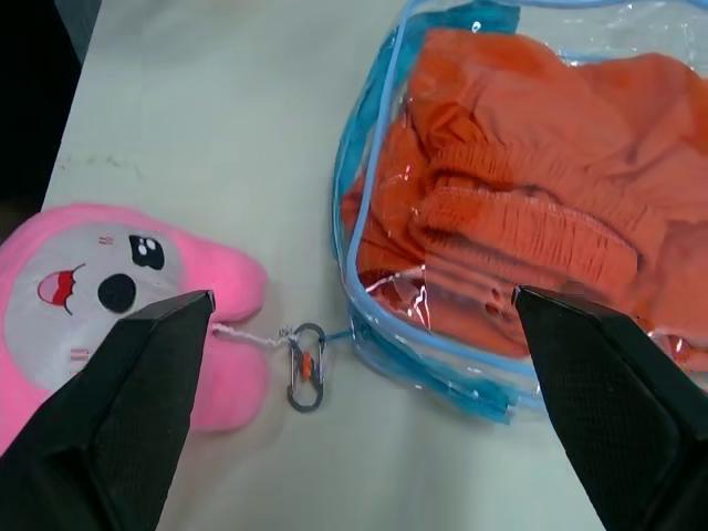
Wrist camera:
the spot at pixel (x=412, y=148) distance from viewpoint: 21.1 centimeters
distance camera to the spot at pixel (x=353, y=125): 22.5 centimeters
the spot at pixel (x=545, y=180)/the spot at pixel (x=153, y=445) farther from lens: the spot at pixel (x=545, y=180)
the spot at pixel (x=216, y=375) or the spot at pixel (x=621, y=174) nearer camera: the spot at pixel (x=216, y=375)
the spot at pixel (x=621, y=174) / the spot at pixel (x=412, y=148) distance: 9.2 centimeters
